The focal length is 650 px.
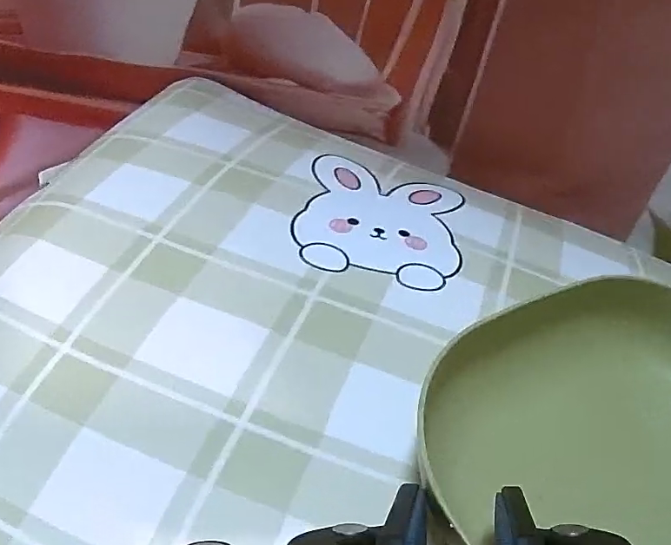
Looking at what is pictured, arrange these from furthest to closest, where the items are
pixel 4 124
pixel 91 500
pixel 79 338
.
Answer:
pixel 4 124 > pixel 79 338 > pixel 91 500

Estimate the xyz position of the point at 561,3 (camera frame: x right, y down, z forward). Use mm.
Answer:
(95, -122, 260)

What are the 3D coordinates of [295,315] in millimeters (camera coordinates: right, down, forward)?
(-13, 14, 216)

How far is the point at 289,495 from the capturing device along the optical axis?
0.17 metres

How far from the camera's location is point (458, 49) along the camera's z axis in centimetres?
29.5

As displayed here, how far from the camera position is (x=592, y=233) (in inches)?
12.20

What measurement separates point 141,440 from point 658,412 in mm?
165

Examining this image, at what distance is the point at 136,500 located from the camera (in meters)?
0.16

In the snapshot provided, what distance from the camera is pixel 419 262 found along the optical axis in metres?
0.25

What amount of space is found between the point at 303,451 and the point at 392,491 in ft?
0.09

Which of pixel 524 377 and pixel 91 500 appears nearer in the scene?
pixel 91 500

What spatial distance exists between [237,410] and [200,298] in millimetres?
47

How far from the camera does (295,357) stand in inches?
7.97

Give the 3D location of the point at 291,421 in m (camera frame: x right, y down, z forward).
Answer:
(-0.013, 0.042, 0.183)

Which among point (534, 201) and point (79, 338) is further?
point (534, 201)

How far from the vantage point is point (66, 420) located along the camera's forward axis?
170 millimetres

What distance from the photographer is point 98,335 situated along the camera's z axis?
19.5 centimetres

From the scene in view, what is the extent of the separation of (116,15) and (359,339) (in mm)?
236

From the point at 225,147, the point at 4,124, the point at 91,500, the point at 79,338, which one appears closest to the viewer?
the point at 91,500

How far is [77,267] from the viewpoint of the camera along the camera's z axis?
0.22 metres

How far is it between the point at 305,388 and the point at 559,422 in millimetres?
79

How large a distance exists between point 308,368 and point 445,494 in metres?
0.06

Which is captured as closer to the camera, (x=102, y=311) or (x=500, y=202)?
(x=102, y=311)
